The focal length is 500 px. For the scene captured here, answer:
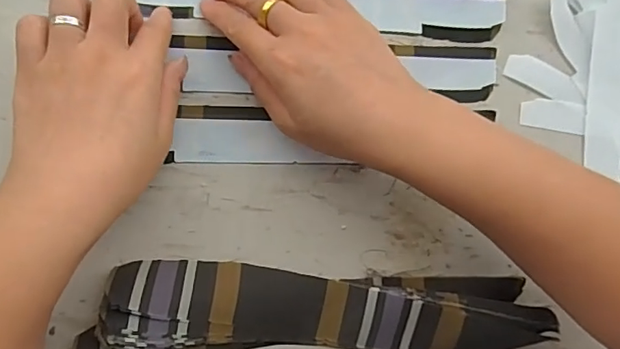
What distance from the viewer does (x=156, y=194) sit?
0.973ft

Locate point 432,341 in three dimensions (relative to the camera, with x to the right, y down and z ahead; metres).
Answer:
(0.072, 0.100, 0.319)

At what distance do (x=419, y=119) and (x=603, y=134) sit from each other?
176 mm

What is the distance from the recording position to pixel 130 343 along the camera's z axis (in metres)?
0.265

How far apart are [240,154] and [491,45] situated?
0.185 meters

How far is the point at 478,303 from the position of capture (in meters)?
0.318

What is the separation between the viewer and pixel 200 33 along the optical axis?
12.06 inches

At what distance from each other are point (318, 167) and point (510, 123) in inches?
5.38

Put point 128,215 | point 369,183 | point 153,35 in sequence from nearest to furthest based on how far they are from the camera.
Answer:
point 153,35 < point 128,215 < point 369,183

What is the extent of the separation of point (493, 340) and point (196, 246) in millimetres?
188

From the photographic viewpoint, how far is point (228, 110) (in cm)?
31.1

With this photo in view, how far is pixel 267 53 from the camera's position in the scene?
266 millimetres

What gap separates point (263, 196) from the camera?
313 mm

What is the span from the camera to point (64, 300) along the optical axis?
280 millimetres

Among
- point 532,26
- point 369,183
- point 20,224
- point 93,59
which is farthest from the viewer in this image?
point 532,26

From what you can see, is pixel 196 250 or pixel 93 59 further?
pixel 196 250

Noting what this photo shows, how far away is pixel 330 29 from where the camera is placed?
270 mm

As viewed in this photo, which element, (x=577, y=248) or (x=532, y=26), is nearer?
(x=577, y=248)

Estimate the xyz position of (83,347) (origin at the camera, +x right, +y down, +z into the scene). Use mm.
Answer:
(-122, 92, 264)

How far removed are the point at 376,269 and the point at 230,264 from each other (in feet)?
0.307

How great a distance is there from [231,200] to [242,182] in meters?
0.013

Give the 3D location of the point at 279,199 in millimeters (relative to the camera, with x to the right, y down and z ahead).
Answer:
(-20, 15, 316)

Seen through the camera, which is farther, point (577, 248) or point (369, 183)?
point (369, 183)
